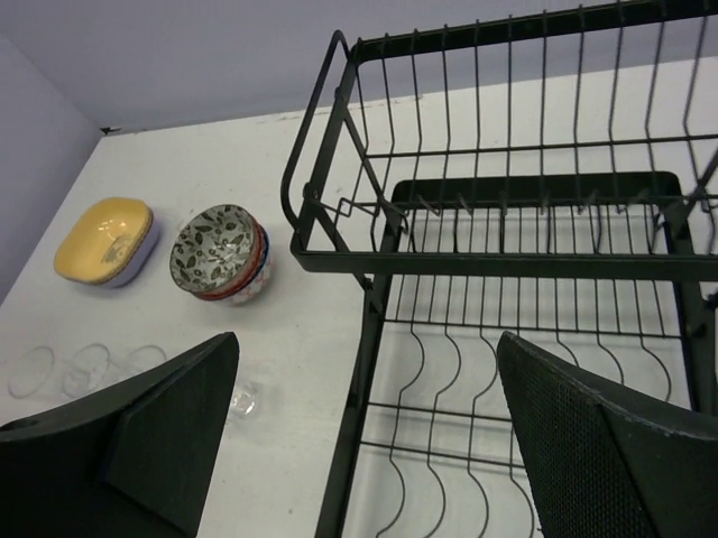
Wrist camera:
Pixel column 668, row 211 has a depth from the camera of 16.8 inches.
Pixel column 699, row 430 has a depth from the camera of 2.6 inches.
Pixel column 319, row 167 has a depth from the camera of 11.5 inches.
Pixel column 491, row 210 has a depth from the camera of 20.5 inches.
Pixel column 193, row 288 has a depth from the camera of 20.0 inches.
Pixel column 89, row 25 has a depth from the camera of 27.8 inches.
